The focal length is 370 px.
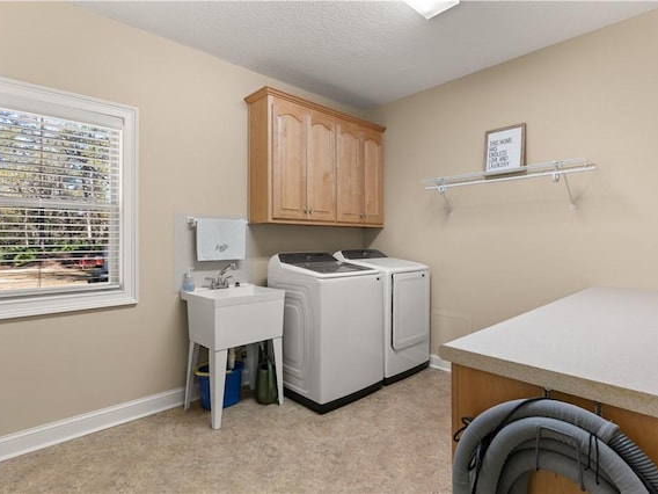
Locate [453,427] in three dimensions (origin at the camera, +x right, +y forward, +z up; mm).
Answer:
(352, 1064, -510)

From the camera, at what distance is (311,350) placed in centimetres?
255

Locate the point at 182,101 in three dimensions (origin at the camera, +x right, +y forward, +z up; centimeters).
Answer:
(-103, 261, 102)

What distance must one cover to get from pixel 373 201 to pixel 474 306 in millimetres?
1323

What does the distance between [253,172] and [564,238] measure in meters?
2.32

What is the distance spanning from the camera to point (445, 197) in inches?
129

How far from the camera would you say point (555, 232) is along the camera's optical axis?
268 centimetres

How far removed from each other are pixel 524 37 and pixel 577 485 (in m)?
2.73

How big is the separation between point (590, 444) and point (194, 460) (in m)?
1.87

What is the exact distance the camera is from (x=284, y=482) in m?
1.78

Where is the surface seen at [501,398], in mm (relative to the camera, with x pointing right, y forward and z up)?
(440, 964, -387)

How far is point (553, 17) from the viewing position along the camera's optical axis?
2343 millimetres

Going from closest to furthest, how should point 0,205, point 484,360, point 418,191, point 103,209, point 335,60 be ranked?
1. point 484,360
2. point 0,205
3. point 103,209
4. point 335,60
5. point 418,191

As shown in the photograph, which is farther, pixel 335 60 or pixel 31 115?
pixel 335 60

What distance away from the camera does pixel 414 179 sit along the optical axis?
3.51 metres

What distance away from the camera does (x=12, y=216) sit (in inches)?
79.4

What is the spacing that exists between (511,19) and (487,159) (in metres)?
0.98

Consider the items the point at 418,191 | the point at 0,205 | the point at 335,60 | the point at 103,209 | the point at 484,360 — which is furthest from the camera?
the point at 418,191

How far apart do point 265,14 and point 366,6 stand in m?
0.61

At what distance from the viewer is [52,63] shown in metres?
2.10

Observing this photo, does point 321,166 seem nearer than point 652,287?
No

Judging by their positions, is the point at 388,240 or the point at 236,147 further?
the point at 388,240

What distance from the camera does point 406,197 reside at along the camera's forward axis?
3579 mm
